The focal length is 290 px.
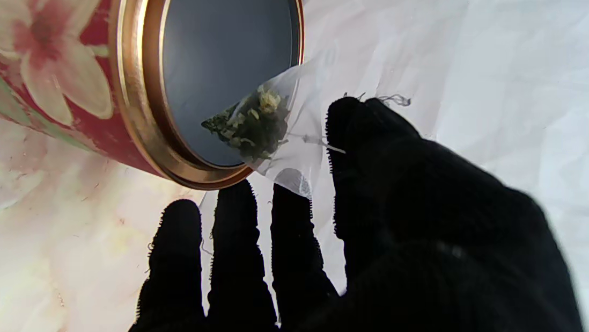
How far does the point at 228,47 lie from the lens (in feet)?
0.318

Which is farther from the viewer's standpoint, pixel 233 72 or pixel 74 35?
pixel 233 72

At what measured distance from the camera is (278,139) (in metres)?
0.102

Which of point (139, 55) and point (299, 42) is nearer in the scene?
point (139, 55)

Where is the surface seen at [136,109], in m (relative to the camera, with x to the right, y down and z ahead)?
(-0.040, -0.014, 0.074)

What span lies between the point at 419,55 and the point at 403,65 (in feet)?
0.081

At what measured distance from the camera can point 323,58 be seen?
42.4 cm

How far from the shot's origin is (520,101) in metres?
0.292

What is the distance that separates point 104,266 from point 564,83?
1.576 ft

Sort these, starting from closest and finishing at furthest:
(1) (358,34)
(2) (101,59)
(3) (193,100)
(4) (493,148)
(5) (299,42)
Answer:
(2) (101,59) < (3) (193,100) < (5) (299,42) < (4) (493,148) < (1) (358,34)

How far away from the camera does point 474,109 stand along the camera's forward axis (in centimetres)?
30.6

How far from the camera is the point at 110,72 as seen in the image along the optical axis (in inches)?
2.69

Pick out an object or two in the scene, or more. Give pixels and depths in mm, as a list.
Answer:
- tea bag (266, 124): 101 mm

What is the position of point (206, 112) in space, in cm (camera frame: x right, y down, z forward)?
(-2.9, -1.8, 9.6)

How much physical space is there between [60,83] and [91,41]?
21mm

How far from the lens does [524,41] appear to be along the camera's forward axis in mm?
324

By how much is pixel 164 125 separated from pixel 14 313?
0.249 m

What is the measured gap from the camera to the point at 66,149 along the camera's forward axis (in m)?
0.219
